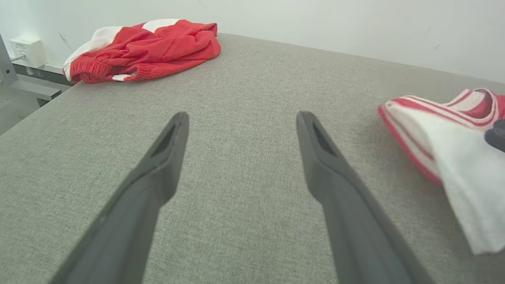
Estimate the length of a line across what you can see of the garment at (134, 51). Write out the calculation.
True size ≈ 20.5 cm
Endpoints: (65, 62), (217, 40)
Size in pixels = √((217 − 65)² + (62 − 40)²) = 154 px
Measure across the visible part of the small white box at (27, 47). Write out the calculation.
True size ≈ 10.1 cm
Endpoints: (24, 35), (33, 67)
Size in pixels = √((33 − 24)² + (67 − 35)²) = 33 px
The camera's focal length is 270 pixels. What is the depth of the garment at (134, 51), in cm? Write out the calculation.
Distance = focal length × true size ÷ size in pixels = 270 × 20.5 ÷ 154 = 35.9 cm
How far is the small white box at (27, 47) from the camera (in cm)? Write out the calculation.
Distance = focal length × true size ÷ size in pixels = 270 × 10.1 ÷ 33 = 82.6 cm
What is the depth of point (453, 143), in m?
0.181
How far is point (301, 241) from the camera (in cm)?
19.2
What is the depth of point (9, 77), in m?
0.751
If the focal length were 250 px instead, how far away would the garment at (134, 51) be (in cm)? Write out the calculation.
Distance = focal length × true size ÷ size in pixels = 250 × 20.5 ÷ 154 = 33.3 cm
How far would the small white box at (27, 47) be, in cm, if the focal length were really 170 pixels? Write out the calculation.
Distance = focal length × true size ÷ size in pixels = 170 × 10.1 ÷ 33 = 52.0 cm
